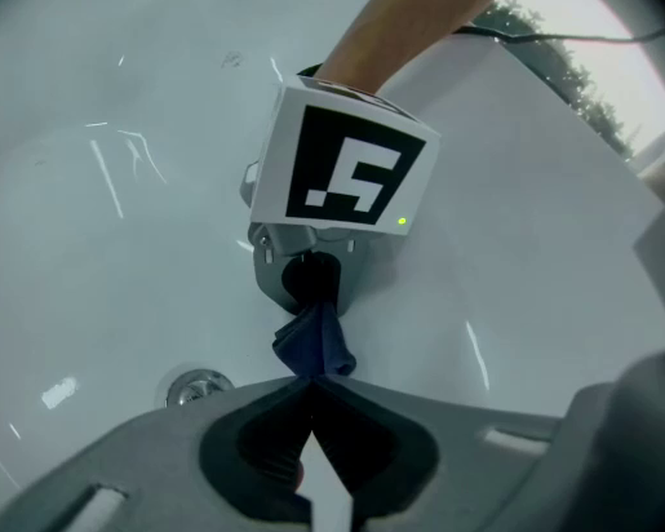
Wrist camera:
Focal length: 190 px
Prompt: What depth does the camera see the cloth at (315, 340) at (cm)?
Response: 17.1 centimetres

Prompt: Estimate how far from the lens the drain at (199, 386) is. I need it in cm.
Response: 14.1 centimetres

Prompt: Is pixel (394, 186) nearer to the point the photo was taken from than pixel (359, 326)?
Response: yep

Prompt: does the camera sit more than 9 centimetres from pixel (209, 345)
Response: yep

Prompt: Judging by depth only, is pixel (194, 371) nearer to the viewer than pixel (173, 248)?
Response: yep

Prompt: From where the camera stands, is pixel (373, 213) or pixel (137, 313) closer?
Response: pixel (373, 213)

